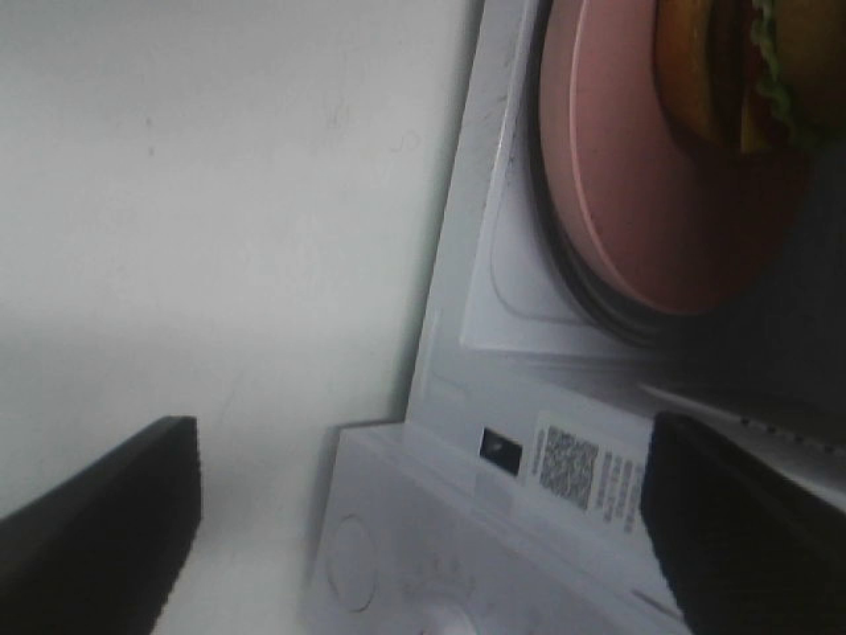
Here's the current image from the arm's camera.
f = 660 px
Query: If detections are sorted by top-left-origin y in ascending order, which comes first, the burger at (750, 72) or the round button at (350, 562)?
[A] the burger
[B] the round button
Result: [A] the burger
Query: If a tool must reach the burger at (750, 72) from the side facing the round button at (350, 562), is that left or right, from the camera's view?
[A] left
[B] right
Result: [A] left
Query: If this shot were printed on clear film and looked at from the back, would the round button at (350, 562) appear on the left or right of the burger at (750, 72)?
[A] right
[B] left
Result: [A] right
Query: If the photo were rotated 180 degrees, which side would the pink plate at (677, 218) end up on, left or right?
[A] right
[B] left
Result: [B] left
